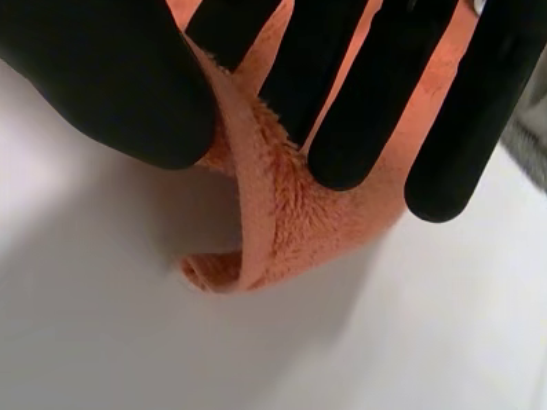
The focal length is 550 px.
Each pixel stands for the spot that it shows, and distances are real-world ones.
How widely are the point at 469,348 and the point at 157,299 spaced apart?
119mm

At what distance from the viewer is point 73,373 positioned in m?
0.137

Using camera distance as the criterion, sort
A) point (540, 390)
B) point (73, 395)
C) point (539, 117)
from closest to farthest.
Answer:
point (73, 395)
point (540, 390)
point (539, 117)

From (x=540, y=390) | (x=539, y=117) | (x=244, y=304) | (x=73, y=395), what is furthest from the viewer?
(x=539, y=117)

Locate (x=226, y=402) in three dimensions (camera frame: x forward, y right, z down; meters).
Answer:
(0.152, -0.013, 0.055)

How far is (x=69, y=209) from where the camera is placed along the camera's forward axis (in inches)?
6.24

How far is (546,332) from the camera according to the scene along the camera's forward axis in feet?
0.746

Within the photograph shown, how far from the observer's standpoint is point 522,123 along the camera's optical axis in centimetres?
27.6

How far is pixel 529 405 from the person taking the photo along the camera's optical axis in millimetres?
203

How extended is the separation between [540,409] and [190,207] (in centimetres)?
15.2

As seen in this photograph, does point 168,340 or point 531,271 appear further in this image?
point 531,271

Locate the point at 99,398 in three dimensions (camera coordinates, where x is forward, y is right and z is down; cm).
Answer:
(13.7, -4.4, 4.9)

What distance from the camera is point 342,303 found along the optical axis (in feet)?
0.613

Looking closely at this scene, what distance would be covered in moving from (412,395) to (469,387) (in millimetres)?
27

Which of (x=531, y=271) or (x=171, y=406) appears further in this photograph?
(x=531, y=271)

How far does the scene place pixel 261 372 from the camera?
16.1 cm

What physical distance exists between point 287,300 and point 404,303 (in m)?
0.049

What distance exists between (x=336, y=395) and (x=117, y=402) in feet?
0.220

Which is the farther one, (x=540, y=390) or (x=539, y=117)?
(x=539, y=117)

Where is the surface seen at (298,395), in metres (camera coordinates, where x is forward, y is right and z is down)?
(0.163, 0.007, 0.057)

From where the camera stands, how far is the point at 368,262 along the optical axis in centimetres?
20.2

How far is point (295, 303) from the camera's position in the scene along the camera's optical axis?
7.02 inches

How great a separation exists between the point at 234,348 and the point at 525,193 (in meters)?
0.185
